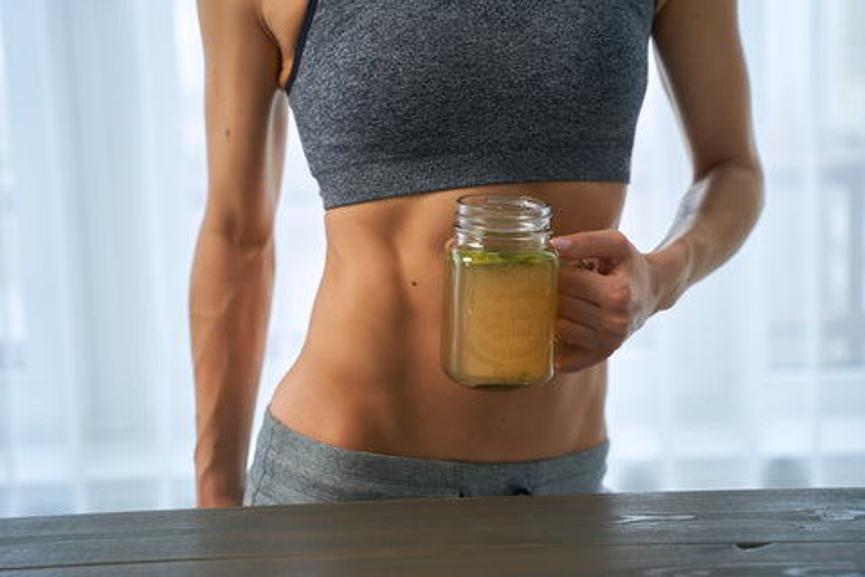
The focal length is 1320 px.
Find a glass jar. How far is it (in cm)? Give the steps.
Pixel: (500, 294)
Edge pixels: (496, 388), (503, 195)
Size in the image = √((503 − 496)² + (388 − 195)²) = 193 px
Actual size ≈ 13.2 cm
Distance from the camera = focal length × actual size ÷ size in the image = 1320 × 13.2 ÷ 193 = 90.3 cm
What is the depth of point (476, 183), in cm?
107.8
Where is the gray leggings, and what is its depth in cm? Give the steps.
Pixel: (399, 473)
Edge pixels: (251, 469), (600, 476)
Size in the image = √((600 − 251)² + (476 − 469)²) = 349 px
Actual size ≈ 29.1 cm
Distance from the camera = focal length × actual size ÷ size in the image = 1320 × 29.1 ÷ 349 = 110.1 cm
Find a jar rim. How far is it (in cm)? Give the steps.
Pixel: (503, 202)
Edge pixels: (456, 201), (548, 206)
Size in the image = √((548 − 456)² + (206 − 201)²) = 92 px
Actual size ≈ 6.4 cm
Distance from the camera = focal length × actual size ÷ size in the image = 1320 × 6.4 ÷ 92 = 91.8 cm
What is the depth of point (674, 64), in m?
1.191
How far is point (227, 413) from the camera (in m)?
1.186
